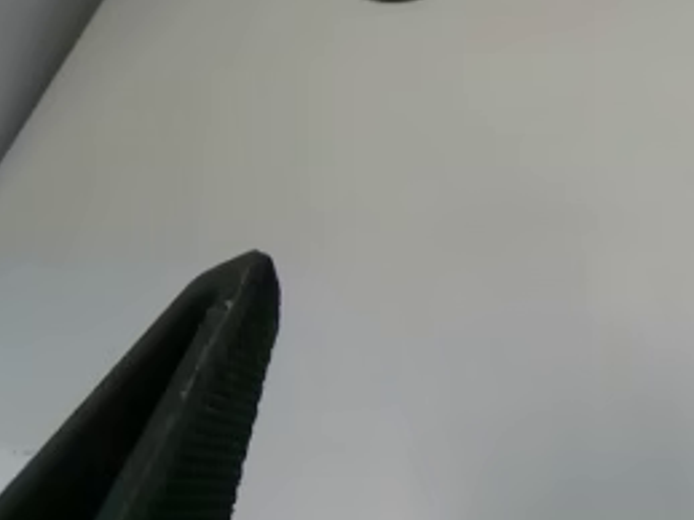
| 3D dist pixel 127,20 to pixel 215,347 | 57.8 cm |
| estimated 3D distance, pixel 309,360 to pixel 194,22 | 32.5 cm |
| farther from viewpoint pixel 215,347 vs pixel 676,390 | pixel 676,390 |
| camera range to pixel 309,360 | 39.0 cm |
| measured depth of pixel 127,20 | 64.1 cm |
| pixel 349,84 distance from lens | 55.3 cm |
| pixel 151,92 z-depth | 57.0 cm |
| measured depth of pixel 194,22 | 63.0 cm |
